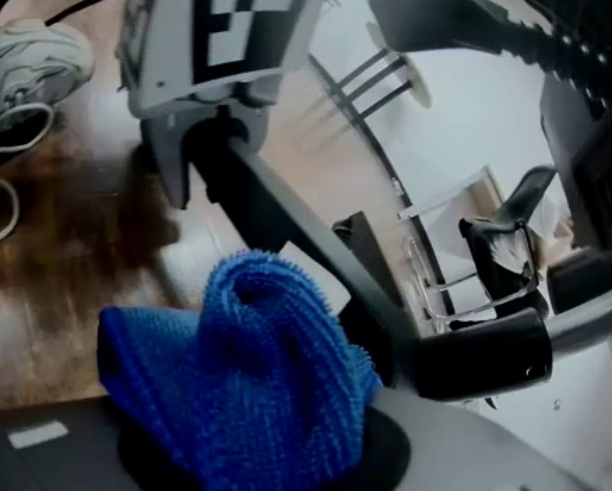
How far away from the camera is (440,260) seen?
89.17 inches

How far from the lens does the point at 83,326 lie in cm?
10.1

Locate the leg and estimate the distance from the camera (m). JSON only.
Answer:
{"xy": [287, 234], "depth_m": 0.134}

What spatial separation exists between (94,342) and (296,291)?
17.4cm

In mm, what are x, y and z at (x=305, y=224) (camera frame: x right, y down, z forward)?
(0, -13, 133)

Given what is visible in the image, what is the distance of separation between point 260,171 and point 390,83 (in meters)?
2.63

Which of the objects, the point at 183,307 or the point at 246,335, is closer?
the point at 246,335

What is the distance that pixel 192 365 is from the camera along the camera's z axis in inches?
2.19

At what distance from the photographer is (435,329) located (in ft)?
3.76

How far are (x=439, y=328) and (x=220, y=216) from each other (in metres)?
1.38

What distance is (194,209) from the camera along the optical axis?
0.777 ft

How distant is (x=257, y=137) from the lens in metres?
0.17

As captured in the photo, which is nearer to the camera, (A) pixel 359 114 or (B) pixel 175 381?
(B) pixel 175 381

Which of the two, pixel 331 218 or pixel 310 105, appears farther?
pixel 310 105

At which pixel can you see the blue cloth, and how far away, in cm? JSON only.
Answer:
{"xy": [246, 403], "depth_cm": 5.3}

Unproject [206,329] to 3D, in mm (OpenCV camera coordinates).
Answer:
(-33, 28, 61)

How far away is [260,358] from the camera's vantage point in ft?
0.20

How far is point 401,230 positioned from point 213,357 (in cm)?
155.1

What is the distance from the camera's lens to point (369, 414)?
6.2 cm
